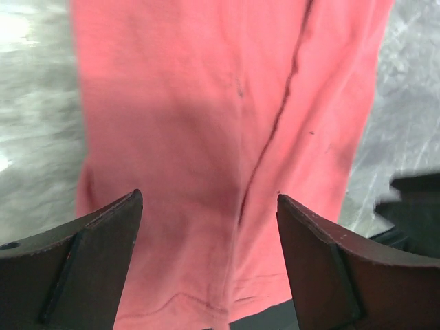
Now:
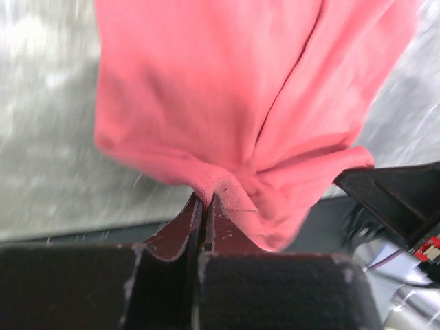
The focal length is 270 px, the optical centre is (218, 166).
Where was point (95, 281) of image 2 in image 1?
on the gripper
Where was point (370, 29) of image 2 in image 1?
[347, 101]
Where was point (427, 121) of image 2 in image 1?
[424, 156]
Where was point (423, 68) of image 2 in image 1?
[406, 115]
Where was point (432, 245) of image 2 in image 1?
out of view
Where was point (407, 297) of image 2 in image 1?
out of view
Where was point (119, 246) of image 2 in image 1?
on the gripper
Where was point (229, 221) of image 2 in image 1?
on the gripper
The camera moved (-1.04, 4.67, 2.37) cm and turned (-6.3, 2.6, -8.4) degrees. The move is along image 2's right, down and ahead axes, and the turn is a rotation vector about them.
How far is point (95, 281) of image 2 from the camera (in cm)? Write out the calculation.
Same point in image 1: it moves with the camera, so can't triangulate
Estimated depth ≈ 3.1 cm
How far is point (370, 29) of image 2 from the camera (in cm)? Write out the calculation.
Same point in image 1: (347, 101)
Lens distortion: small
Corrected for the turn = (347, 101) rotated by (6.3, -2.6, 8.4) degrees = (346, 90)
Parallax in y = 90 - 29 = 61 px
Pixels from centre = 90 - 166 = -76 px
Depth = (focal length · move down - pixels from centre · move ahead) / parallax = (270 · 4.67 - (-76) · 2.37) / 61 = (1260.9 - (-180.12)) / 61 = 1441.02 / 61 = 23.6 cm
